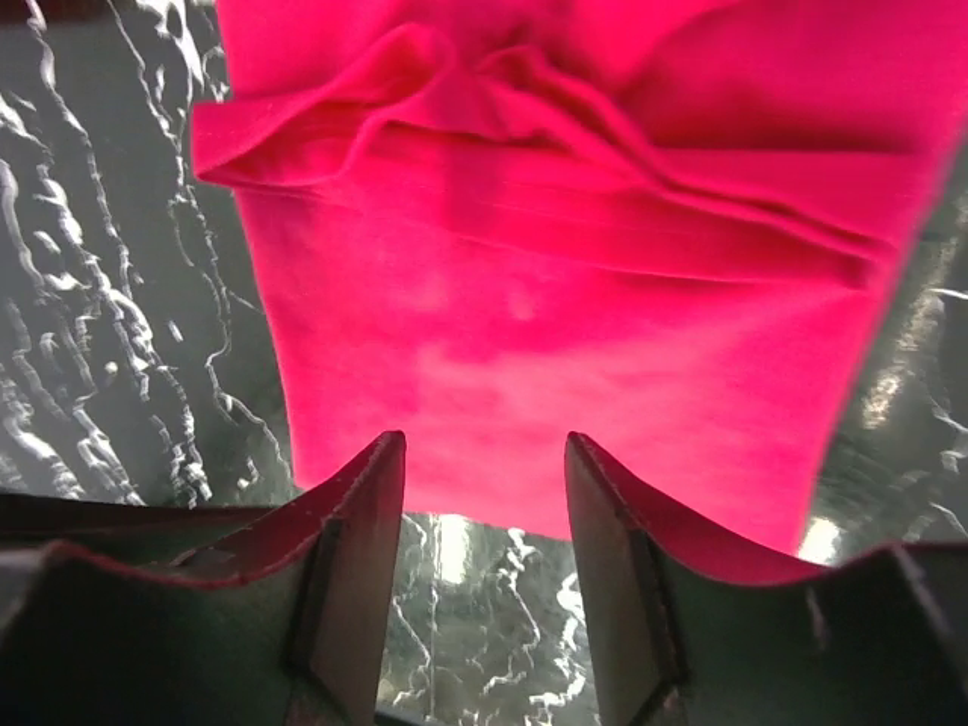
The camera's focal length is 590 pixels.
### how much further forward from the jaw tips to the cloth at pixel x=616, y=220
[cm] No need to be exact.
6 centimetres

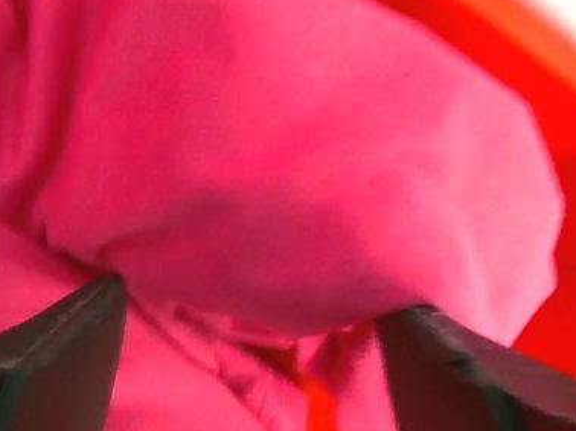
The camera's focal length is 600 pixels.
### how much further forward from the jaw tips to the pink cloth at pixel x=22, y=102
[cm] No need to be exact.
2 centimetres

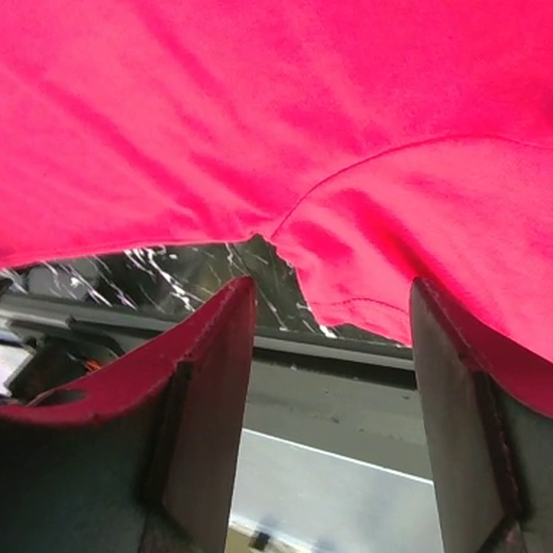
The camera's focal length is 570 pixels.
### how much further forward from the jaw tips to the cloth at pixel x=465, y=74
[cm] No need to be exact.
7 centimetres

